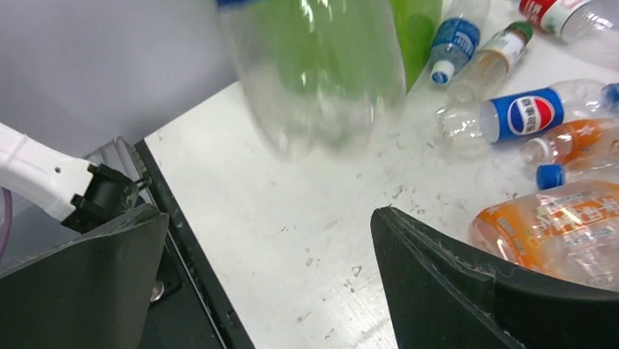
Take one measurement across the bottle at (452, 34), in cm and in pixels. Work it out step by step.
True size ~ 6.4 cm
Edges: (439, 28), (477, 47)
Apparent size = sqrt((477 - 439)**2 + (47 - 28)**2) = 42 px
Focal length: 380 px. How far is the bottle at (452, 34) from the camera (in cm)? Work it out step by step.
Distance = focal length * true size / apparent size = 380 * 6.4 / 42 = 57.9 cm
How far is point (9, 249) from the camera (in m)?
0.640
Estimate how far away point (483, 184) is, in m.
0.474
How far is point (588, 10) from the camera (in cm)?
53.6
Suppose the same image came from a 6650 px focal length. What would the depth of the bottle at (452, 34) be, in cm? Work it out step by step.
Distance = focal length * true size / apparent size = 6650 * 6.4 / 42 = 1013.3 cm
